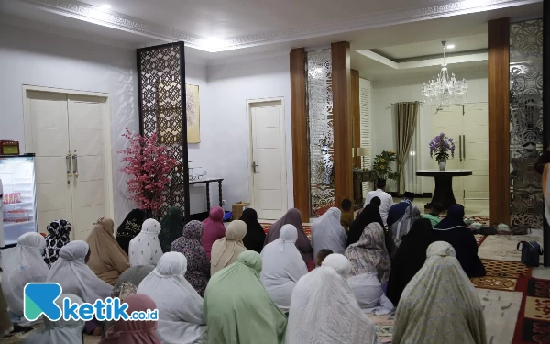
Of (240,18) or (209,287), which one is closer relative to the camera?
(209,287)

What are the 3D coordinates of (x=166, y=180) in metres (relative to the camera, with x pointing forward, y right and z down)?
(7.06, -1.67, 0.13)

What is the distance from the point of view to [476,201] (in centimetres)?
1041

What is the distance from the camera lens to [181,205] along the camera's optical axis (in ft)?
23.6

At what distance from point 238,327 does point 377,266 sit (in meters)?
1.67

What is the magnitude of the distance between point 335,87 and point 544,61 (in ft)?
11.3

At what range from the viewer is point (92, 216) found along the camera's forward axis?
22.8ft

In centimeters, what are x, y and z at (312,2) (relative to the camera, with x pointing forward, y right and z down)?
(612, 49, -225)

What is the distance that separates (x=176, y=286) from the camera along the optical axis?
285cm

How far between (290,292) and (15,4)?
15.2 feet

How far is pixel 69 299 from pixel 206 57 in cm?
694

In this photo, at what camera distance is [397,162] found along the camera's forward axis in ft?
37.7

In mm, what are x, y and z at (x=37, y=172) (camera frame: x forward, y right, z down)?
(6141, -3173, 0)

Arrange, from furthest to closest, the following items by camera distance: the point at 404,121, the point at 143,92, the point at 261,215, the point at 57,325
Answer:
the point at 404,121
the point at 261,215
the point at 143,92
the point at 57,325

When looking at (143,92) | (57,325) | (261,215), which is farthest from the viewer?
(261,215)

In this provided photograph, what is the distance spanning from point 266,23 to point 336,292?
538cm

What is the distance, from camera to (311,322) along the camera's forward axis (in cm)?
255

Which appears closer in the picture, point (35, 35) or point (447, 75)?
point (35, 35)

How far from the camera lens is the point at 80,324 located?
2455 millimetres

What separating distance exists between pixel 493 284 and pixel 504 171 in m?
2.82

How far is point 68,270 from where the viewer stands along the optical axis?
11.0ft

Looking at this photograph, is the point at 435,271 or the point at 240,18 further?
the point at 240,18

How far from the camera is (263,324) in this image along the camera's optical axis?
277 centimetres
